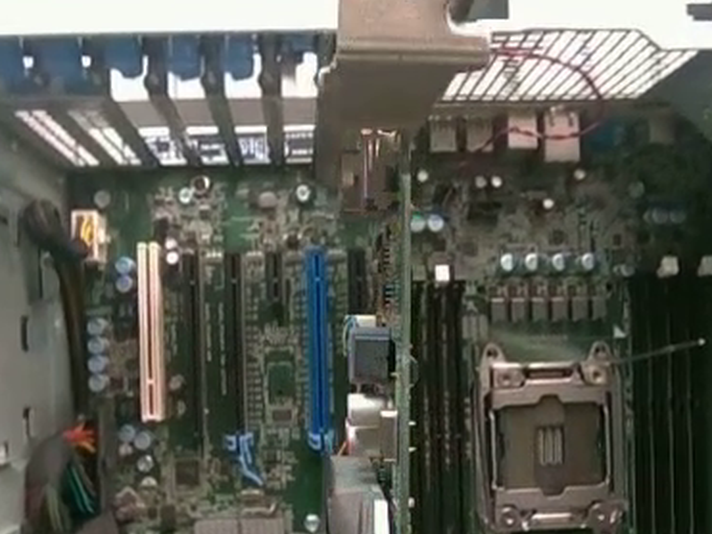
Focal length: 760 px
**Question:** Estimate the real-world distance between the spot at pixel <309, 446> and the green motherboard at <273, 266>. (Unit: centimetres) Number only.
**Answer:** 9.1

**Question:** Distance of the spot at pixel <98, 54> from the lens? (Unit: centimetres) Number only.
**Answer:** 27.1

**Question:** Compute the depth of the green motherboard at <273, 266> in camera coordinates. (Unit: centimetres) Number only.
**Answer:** 37.3

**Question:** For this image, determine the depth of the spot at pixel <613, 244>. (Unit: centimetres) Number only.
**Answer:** 39.4

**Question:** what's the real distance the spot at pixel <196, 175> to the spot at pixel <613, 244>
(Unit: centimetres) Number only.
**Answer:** 21.5

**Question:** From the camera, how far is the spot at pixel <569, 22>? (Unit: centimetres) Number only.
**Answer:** 24.6

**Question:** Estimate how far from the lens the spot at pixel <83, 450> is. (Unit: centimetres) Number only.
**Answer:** 33.5

